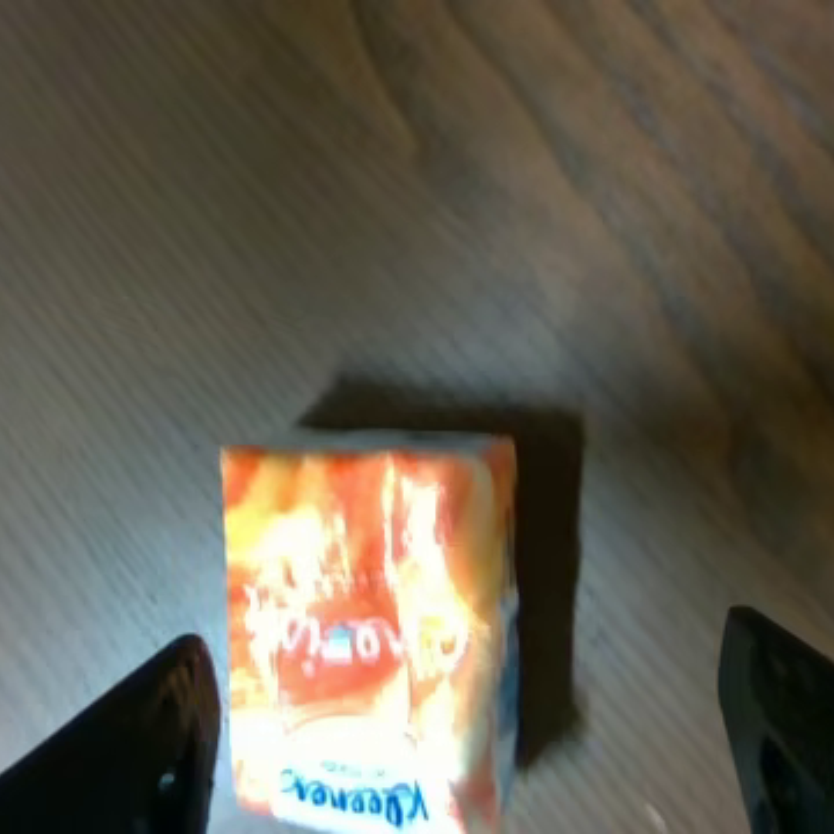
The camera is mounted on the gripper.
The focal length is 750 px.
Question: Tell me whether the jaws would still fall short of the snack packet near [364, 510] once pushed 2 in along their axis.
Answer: no

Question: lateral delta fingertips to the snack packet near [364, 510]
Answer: 0.5 in to the left

